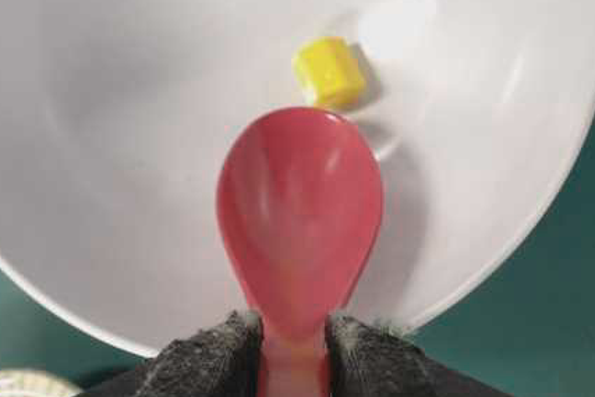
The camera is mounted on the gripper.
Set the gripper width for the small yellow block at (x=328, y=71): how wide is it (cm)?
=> 1.5cm.
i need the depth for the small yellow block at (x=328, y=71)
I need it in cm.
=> 22.6cm.
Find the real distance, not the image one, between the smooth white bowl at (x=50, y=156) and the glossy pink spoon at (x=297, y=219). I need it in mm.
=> 69mm.
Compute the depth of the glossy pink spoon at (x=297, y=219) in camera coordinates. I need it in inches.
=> 7.6in.
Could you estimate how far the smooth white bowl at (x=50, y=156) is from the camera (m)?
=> 0.222m.
